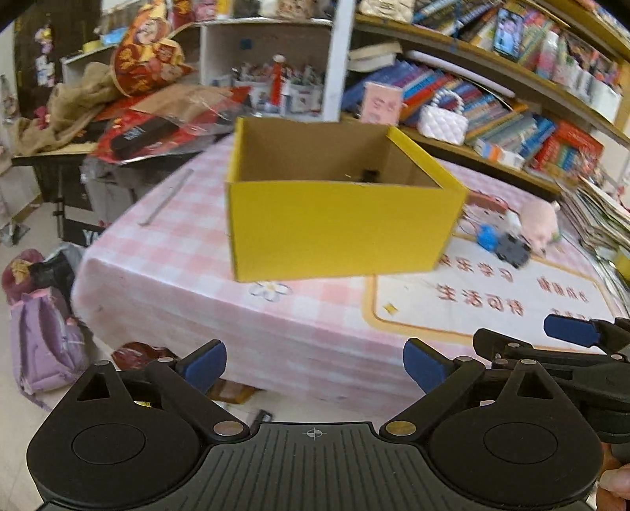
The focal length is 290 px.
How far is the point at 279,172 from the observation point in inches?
18.33

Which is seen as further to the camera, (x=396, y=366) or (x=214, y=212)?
(x=214, y=212)

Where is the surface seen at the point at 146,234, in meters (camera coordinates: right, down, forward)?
(-0.233, -0.032, 0.358)

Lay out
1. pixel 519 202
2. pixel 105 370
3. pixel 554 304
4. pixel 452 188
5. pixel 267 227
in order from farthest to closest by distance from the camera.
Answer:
pixel 519 202
pixel 554 304
pixel 452 188
pixel 267 227
pixel 105 370

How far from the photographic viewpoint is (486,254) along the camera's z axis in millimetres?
412

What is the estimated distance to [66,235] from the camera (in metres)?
0.979

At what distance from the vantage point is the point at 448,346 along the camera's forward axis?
27.7 centimetres

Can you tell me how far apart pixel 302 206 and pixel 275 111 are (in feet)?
2.322

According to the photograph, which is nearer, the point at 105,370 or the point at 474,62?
the point at 105,370

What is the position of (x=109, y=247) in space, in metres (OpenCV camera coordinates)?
(-0.280, -0.015, 0.332)

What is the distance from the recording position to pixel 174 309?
0.321m

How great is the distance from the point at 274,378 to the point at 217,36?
991 mm

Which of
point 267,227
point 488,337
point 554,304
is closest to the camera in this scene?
point 488,337

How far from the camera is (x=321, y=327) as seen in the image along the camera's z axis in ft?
0.927

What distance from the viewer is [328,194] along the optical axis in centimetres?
25.9

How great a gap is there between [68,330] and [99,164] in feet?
2.419

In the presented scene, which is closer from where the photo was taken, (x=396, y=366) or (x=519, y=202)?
(x=396, y=366)

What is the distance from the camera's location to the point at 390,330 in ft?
0.945

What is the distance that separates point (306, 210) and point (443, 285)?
8.00 inches

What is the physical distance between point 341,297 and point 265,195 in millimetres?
138

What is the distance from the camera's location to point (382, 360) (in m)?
0.284

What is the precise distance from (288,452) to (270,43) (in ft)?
3.850

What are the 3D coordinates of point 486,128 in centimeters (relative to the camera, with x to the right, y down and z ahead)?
(49.8, -38.0, 69.8)
